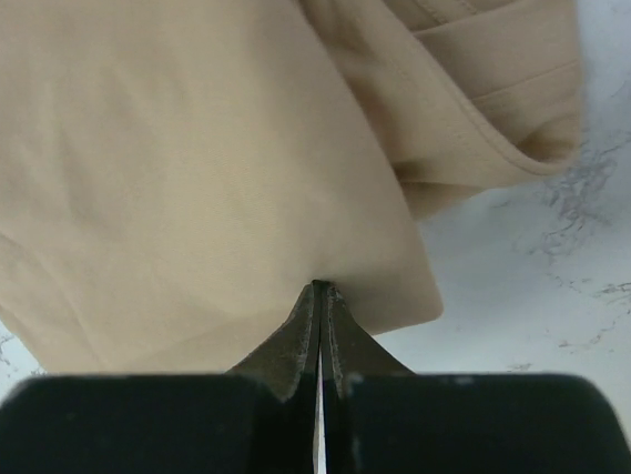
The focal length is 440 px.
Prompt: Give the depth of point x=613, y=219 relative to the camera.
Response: The camera is 5.9 inches from point x=613, y=219.

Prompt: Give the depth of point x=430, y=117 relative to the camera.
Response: The camera is 5.0 inches from point x=430, y=117.

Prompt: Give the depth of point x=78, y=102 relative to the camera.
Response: The camera is 6.1 inches from point x=78, y=102.

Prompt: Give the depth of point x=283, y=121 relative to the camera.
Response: The camera is 5.0 inches from point x=283, y=121.

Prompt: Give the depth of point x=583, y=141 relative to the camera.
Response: The camera is 5.6 inches from point x=583, y=141.

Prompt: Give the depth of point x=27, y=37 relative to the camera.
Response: The camera is 5.9 inches from point x=27, y=37.

